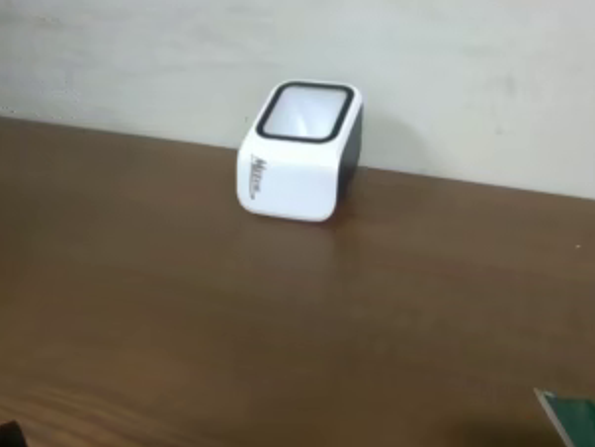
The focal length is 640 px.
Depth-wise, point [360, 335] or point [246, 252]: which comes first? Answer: point [360, 335]
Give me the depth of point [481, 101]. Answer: about 588 mm
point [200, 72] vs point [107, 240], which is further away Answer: point [200, 72]
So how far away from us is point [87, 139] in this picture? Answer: about 752 mm
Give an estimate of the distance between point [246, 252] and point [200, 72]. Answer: about 266 mm
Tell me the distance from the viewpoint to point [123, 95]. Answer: about 744 mm
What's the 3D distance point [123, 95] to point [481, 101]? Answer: about 401 mm
